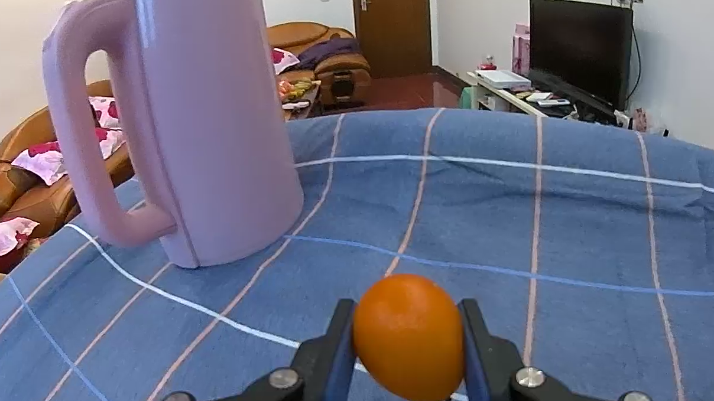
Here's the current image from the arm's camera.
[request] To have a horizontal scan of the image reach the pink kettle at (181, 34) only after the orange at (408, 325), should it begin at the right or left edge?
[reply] Right
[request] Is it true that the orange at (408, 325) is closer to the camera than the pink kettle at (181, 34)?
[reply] Yes
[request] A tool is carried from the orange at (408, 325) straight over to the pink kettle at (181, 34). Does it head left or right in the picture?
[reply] Left
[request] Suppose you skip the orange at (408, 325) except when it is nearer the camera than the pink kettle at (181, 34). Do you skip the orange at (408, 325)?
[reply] No
